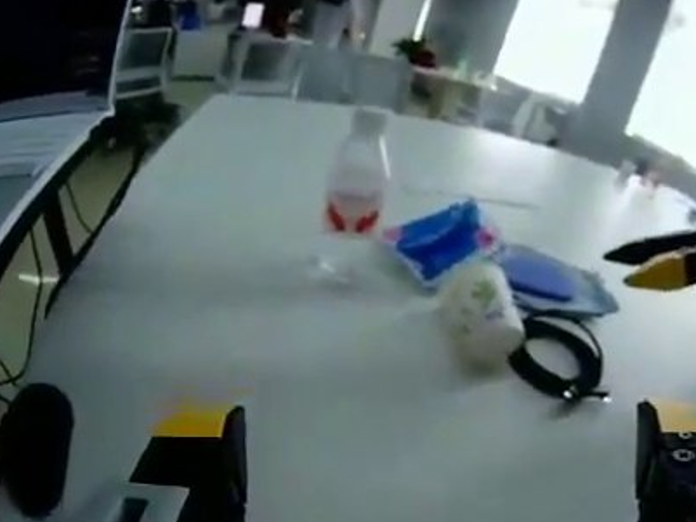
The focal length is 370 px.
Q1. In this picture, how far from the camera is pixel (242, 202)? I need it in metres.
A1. Roughly 0.492 metres.

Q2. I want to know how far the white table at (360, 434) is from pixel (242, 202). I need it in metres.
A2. Roughly 0.354 metres.

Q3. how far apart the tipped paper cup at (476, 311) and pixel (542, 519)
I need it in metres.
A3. Roughly 0.185 metres.

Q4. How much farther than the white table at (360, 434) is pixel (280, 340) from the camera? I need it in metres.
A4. Roughly 0.064 metres.

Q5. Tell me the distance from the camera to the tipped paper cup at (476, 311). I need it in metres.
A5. Roughly 0.302 metres.

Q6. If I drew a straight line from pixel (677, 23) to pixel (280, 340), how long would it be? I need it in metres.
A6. Roughly 3.369 metres.

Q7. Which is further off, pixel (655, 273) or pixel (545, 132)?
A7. Pixel (545, 132).

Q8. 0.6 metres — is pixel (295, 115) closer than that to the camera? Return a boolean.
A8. False

